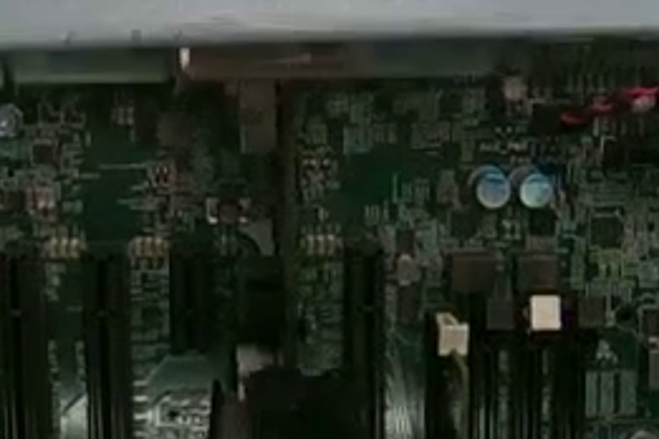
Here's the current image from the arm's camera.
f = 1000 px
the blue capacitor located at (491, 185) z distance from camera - 22.8 cm
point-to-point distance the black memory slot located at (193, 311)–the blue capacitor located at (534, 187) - 8.4 cm
